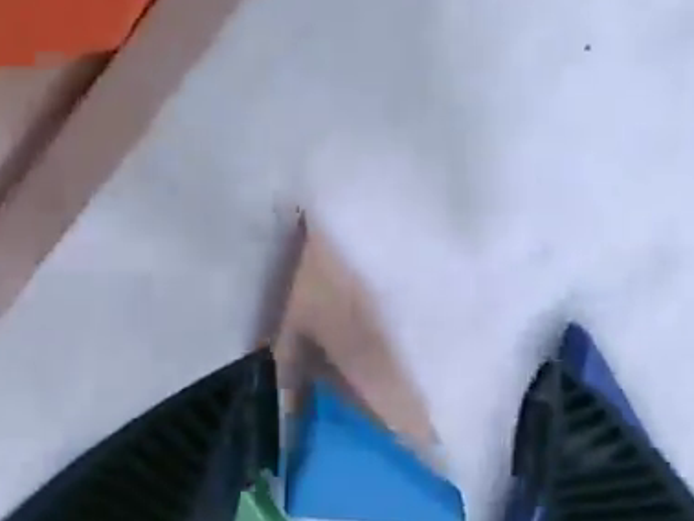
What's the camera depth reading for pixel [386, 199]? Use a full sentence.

From the lens, pixel [386, 199] is about 13.9 cm away.

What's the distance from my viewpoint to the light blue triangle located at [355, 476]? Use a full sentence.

Relative to the camera, the light blue triangle located at [355, 476] sits at a depth of 14.2 cm.

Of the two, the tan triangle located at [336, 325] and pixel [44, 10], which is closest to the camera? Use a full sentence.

Looking at the tan triangle located at [336, 325] and pixel [44, 10], the camera sits closer to pixel [44, 10].

